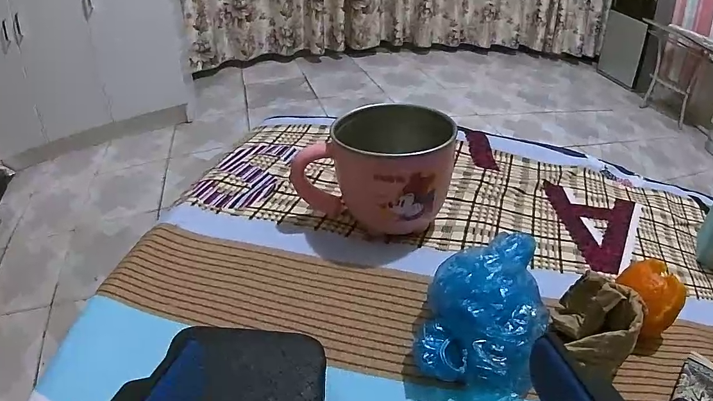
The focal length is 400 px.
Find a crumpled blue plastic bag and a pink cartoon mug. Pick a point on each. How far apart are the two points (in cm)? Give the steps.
Crumpled blue plastic bag: at (479, 322), depth ≈ 17.1 cm
Pink cartoon mug: at (392, 171), depth ≈ 21.9 cm
Difference across the image ≈ 8.3 cm
Depth difference = 21.9 − 17.1 = 4.8 cm
Distance = √(difference across the image² + depth difference²) = √(8.3² + 4.8²) = 9.6 cm
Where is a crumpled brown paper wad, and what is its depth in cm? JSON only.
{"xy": [601, 319], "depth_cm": 17.9}
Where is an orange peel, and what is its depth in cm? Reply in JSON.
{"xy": [652, 296], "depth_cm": 18.1}
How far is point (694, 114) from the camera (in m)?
1.810
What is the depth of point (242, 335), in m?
0.184
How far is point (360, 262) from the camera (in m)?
0.247
